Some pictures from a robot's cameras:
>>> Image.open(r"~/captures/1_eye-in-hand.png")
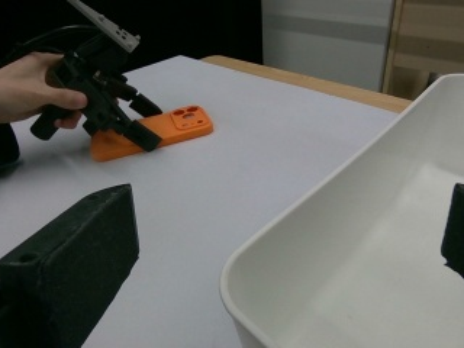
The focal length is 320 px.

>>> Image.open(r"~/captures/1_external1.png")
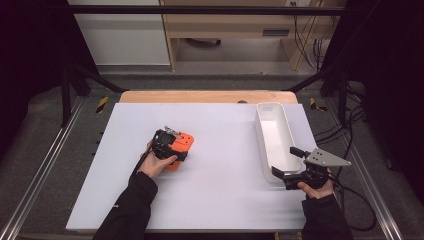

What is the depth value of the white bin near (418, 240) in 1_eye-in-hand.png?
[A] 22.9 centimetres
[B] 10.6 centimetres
[A]

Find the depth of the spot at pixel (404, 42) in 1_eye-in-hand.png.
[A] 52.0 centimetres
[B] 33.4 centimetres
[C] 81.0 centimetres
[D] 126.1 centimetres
[D]

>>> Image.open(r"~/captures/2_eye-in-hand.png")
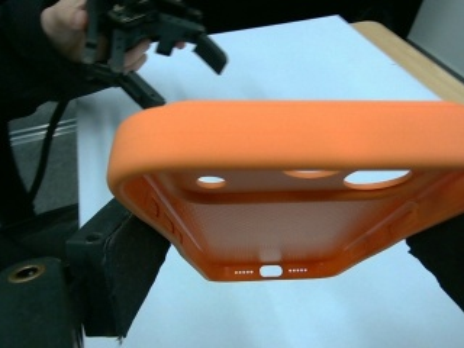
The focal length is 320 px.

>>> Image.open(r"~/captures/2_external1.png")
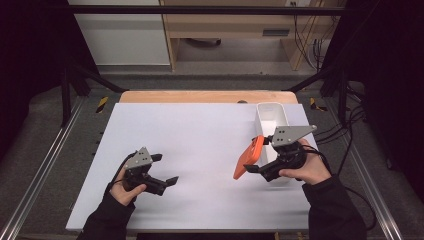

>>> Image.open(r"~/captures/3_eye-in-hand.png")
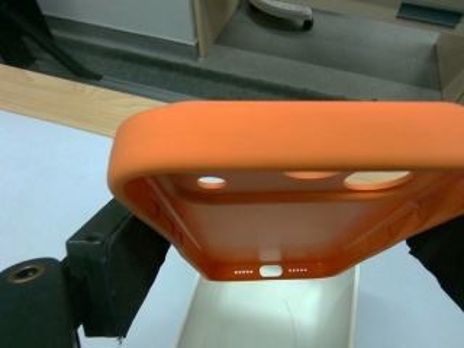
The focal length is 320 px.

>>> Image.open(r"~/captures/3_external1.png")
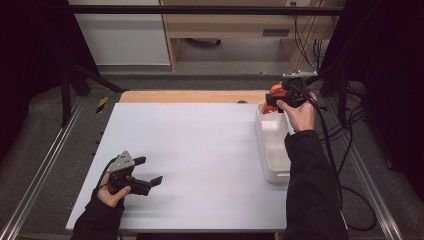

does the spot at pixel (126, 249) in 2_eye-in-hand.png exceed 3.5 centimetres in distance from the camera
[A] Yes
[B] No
[A]

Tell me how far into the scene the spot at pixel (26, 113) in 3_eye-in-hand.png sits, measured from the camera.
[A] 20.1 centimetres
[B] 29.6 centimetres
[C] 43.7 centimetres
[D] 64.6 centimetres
[C]

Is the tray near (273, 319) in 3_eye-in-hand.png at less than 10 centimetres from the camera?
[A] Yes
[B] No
[B]

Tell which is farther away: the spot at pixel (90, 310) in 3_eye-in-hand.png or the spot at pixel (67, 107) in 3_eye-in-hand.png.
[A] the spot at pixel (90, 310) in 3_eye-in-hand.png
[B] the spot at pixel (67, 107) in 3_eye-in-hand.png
[B]

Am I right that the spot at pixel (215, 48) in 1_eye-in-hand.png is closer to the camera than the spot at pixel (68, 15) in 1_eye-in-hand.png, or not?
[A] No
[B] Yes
[A]

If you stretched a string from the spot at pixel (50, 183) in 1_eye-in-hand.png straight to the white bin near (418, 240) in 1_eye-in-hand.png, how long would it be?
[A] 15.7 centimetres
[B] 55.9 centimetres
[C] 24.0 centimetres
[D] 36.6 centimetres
[D]

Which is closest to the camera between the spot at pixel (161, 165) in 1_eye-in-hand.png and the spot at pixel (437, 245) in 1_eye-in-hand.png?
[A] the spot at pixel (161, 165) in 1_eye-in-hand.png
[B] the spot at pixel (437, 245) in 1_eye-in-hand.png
[B]

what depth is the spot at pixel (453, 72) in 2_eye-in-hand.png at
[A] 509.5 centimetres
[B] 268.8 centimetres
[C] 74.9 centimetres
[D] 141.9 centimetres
[D]

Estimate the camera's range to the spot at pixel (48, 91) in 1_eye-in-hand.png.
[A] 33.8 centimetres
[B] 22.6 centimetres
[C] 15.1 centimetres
[A]

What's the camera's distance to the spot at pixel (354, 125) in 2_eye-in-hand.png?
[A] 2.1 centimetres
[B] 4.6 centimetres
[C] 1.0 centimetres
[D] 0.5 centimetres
[B]

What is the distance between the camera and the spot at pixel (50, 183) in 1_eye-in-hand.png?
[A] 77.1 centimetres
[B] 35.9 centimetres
[B]

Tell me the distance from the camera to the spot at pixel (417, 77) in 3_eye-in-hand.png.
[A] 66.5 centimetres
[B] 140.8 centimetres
[B]

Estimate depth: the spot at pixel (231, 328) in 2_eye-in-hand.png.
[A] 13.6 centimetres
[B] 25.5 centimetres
[B]

